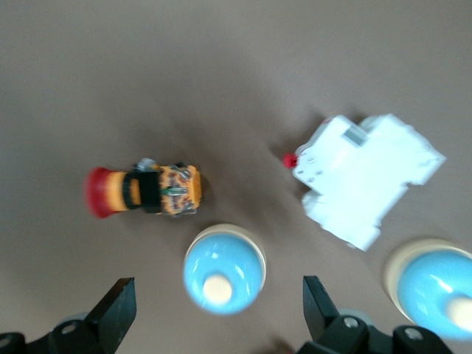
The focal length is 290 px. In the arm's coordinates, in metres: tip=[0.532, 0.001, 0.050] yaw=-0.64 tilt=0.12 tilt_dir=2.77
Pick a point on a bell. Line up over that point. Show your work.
Bell: pixel (223, 269)
Where the gripper would land: (226, 260)
Offset right in the image ≈ -0.001 m
Offset up in the image ≈ -0.005 m
Image right, in the arm's axes = (cos(yaw), sin(yaw)) = (cos(-0.64), sin(-0.64)) = (0.802, -0.597)
Image up, in the arm's axes = (-sin(yaw), cos(yaw)) = (0.597, 0.802)
Move = offset right * image right + offset up * image up = -0.001 * (0.802, -0.597) + (-0.005) * (0.597, 0.802) = (-0.004, -0.003) m
Target = tip + move = (0.532, 0.001) + (-0.004, -0.003) = (0.528, -0.002) m
Length of the move = sqrt((-0.004)^2 + (-0.003)^2) = 0.005 m
Lined up before the move (within 0.02 m)? 0.005 < 0.02, so yes
